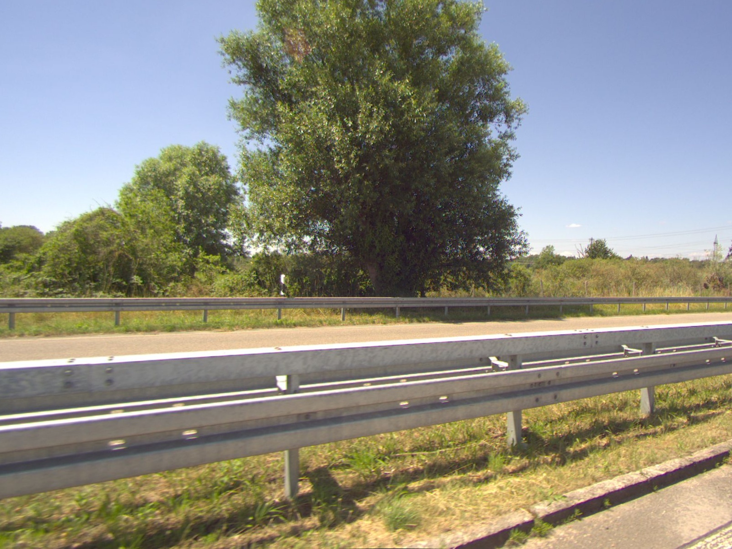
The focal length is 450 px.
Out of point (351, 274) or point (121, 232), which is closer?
point (121, 232)

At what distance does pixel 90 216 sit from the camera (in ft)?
49.8

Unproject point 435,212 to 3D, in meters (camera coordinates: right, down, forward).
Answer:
(2.88, -2.47, 18.41)

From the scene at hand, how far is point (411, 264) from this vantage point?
63.7 ft

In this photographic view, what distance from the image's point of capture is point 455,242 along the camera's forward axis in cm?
1816

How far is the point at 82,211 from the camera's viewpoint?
53.7 feet

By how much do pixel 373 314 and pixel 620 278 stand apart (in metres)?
28.4

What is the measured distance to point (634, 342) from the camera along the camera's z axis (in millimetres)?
5208

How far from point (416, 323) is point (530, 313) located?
624cm

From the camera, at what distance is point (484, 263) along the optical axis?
64.5 feet

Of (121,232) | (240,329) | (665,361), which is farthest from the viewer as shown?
(121,232)

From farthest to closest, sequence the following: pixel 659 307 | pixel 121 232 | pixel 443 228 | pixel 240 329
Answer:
pixel 659 307 → pixel 443 228 → pixel 121 232 → pixel 240 329

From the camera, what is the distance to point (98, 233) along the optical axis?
1555 cm

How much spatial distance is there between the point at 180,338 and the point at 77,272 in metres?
7.63

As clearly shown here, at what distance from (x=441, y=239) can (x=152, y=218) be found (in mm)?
11365

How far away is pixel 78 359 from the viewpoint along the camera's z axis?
761 cm

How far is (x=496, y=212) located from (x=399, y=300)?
6.28 metres

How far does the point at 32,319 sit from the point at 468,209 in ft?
47.2

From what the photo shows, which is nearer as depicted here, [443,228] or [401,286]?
[443,228]

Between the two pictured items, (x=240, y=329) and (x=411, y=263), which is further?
(x=411, y=263)

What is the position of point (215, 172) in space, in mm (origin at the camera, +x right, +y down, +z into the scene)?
(-10687, -7011, 33224)

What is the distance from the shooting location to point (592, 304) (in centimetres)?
2112

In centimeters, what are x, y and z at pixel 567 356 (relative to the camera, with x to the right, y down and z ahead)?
(213, 83, 461)
